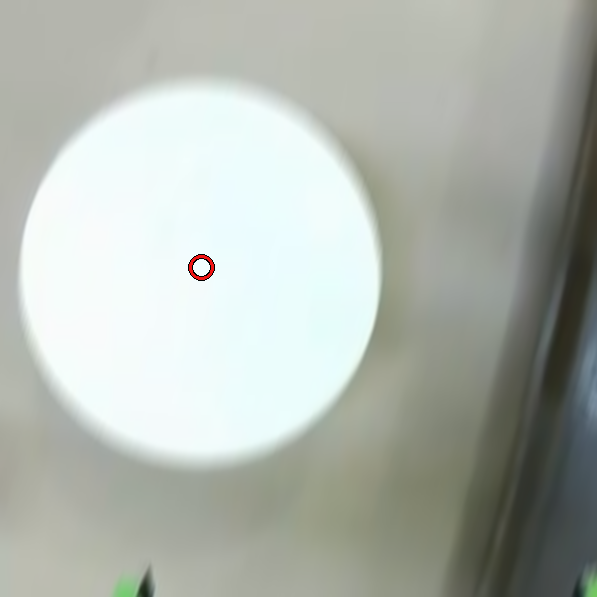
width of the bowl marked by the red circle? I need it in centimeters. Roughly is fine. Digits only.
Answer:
11
